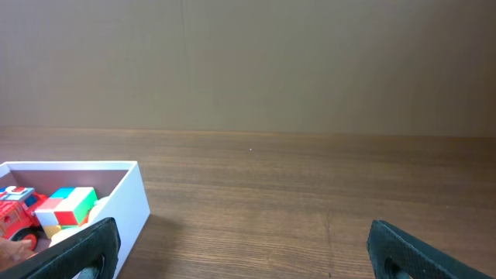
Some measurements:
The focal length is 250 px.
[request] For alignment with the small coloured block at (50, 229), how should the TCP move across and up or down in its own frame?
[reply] Left 25.1 cm; down 16.7 cm.
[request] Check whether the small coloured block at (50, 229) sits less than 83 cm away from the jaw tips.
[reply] Yep.
